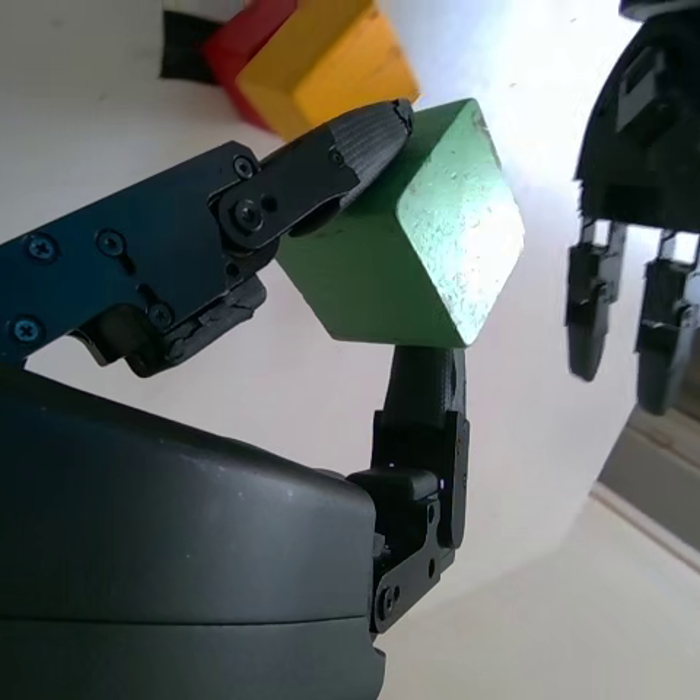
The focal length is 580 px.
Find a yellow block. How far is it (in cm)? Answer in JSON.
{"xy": [333, 61], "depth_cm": 20.7}
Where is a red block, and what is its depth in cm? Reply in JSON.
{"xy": [245, 35], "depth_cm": 25.3}
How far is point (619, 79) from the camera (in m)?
0.293
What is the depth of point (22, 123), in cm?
25.1
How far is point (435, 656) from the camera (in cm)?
64.7
